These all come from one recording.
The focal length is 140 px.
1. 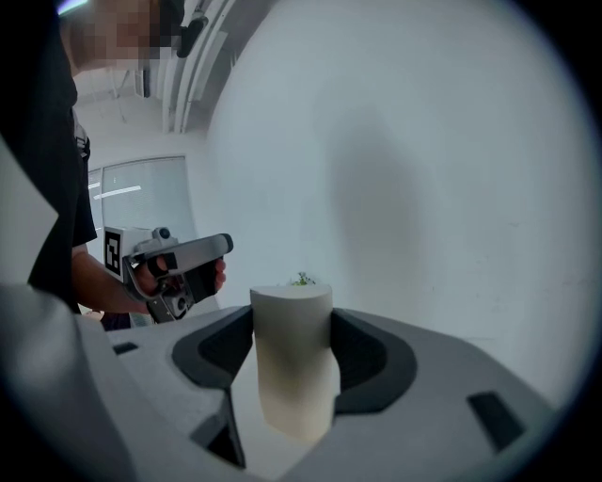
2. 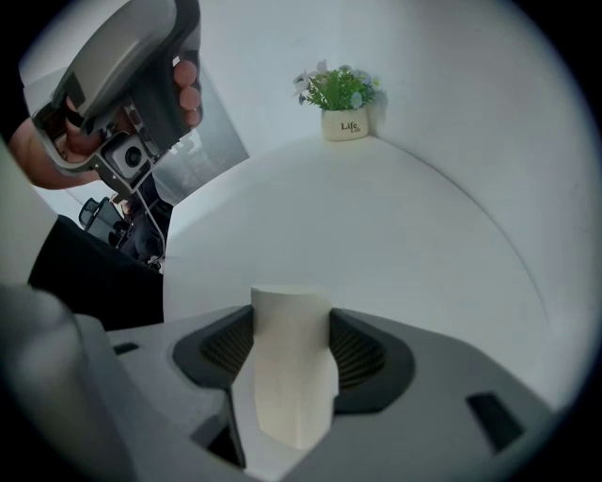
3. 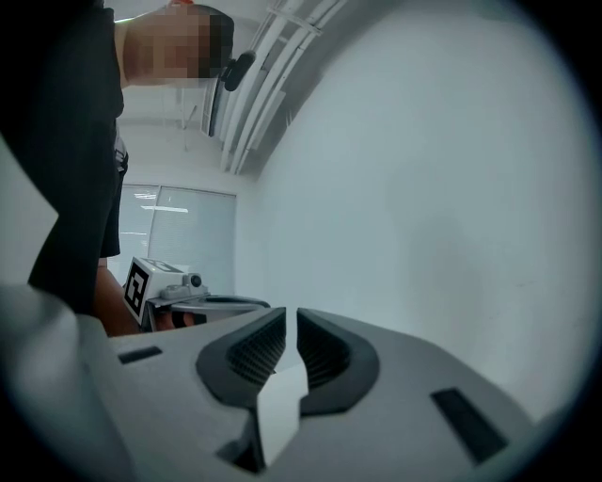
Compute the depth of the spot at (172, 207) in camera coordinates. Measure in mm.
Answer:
1294
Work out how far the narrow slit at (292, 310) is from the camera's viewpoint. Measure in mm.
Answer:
979
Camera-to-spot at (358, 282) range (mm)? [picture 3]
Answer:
556
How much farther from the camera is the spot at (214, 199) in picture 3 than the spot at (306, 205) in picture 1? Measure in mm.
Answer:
1091
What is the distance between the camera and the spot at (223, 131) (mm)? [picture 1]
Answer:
897
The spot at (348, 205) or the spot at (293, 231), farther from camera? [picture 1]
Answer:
spot at (293, 231)
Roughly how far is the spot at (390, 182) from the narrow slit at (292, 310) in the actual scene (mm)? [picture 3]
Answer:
978
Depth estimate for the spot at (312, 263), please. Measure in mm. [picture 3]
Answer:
809
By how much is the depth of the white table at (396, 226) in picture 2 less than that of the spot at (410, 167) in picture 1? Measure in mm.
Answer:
88
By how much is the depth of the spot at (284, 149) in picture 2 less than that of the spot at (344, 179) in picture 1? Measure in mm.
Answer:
57
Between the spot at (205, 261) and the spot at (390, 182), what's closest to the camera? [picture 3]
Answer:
spot at (390, 182)
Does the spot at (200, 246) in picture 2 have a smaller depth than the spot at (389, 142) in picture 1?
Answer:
yes
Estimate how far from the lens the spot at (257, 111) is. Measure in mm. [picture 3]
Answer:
1024
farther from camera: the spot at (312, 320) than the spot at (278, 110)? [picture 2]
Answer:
no
